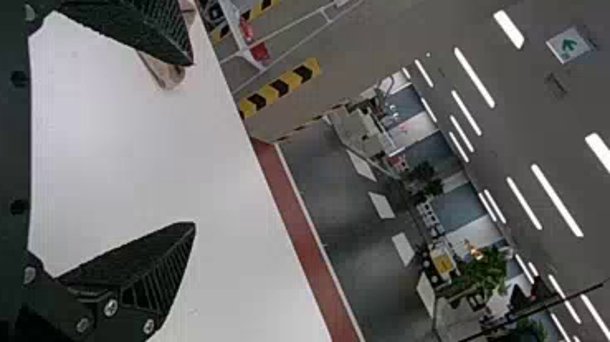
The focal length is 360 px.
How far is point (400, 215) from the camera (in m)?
9.24
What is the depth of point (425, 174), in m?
13.56
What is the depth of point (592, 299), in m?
6.62
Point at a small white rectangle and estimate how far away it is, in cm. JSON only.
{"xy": [567, 45], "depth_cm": 279.9}
